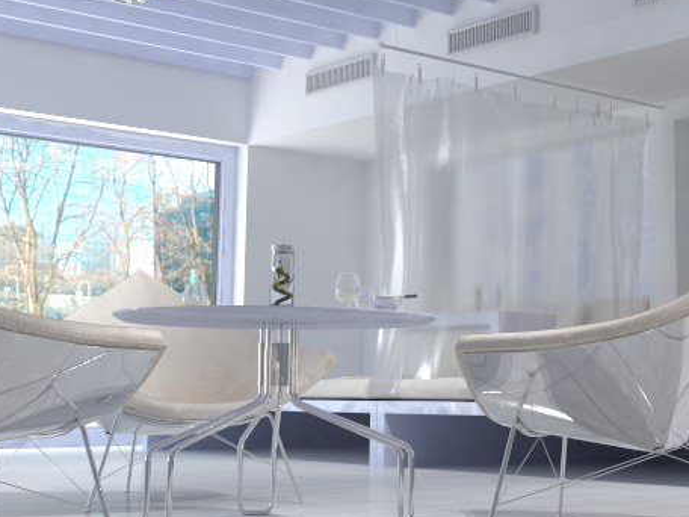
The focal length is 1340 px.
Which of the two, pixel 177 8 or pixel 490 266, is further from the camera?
pixel 177 8

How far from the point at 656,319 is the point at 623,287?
178 inches

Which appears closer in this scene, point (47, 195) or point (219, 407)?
point (219, 407)

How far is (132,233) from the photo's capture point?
1064 centimetres

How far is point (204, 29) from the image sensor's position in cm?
821

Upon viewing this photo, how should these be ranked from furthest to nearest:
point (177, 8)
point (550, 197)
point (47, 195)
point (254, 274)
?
point (47, 195)
point (254, 274)
point (177, 8)
point (550, 197)

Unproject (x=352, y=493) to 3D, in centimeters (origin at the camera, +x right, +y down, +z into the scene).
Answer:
(3, 79, 458)

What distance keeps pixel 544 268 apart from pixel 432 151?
922 millimetres

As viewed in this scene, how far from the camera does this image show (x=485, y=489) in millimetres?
4767

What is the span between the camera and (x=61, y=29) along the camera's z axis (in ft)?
27.7

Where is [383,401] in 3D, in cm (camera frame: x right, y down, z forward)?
(18, 65, 614)

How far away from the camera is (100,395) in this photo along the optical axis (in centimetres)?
293

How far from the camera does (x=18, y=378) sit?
278cm

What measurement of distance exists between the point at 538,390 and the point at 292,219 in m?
6.45

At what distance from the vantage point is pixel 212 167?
36.4 feet

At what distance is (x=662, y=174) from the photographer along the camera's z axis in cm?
749

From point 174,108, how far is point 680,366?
20.8ft

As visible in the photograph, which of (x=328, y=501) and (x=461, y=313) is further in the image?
(x=461, y=313)

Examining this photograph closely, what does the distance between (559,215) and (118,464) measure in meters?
2.51

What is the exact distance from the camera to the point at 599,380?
115 inches

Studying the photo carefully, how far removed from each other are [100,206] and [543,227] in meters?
4.62

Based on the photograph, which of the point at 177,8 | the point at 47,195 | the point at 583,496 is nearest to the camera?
the point at 583,496

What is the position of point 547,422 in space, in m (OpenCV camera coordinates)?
(0.47, 0.38, 3.10)
